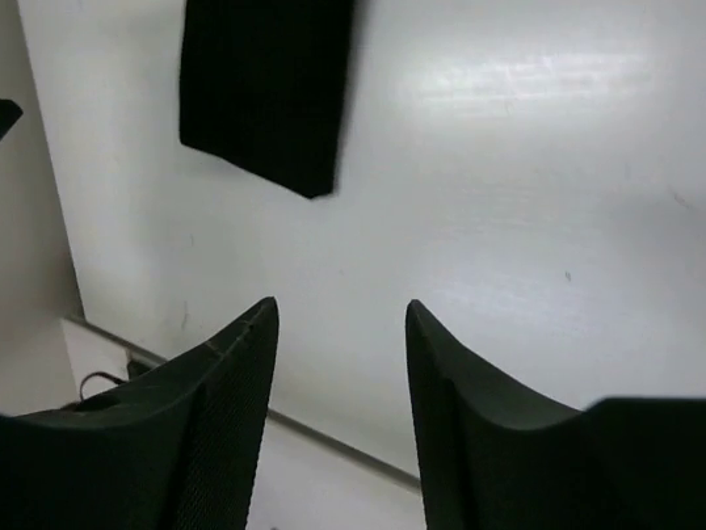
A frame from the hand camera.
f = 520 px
Q1. closer to camera: the surface at (x=196, y=37) or the surface at (x=45, y=276)?
A) the surface at (x=45, y=276)
B) the surface at (x=196, y=37)
A1. B

Q2. nearer the camera? the surface at (x=164, y=461) or the surface at (x=320, y=200)
A) the surface at (x=320, y=200)
B) the surface at (x=164, y=461)
A2. B

Q3. Could you work out the distance between the surface at (x=643, y=354) and the surface at (x=196, y=37)?
A) 0.403m
B) 0.869m
A3. A

